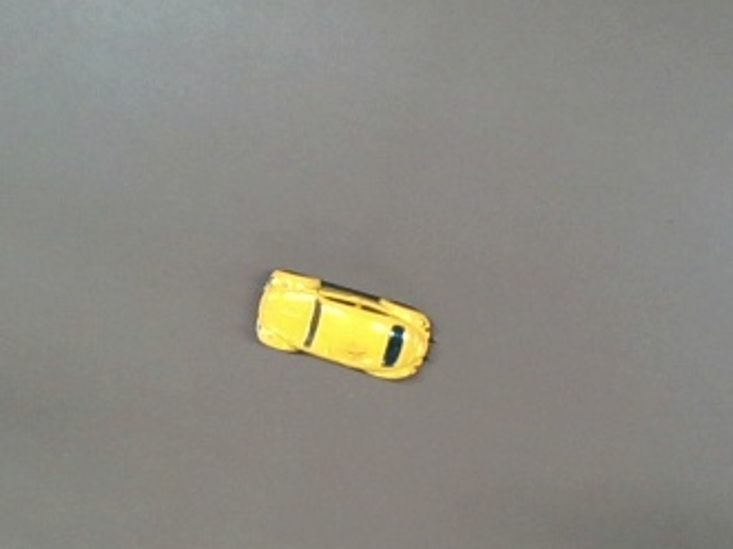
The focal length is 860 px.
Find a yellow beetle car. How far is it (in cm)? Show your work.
Location: (319, 319)
Endpoints: (259, 303), (428, 350)
Apparent span = sqrt((428 - 259)^2 + (350 - 303)^2) = 175 px
Real span ≈ 10.7 cm
Depth = focal length * real span / apparent span = 860 * 10.7 / 175 = 52.6 cm
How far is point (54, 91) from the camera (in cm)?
53.5
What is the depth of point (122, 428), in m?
0.56
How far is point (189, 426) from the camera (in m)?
0.56
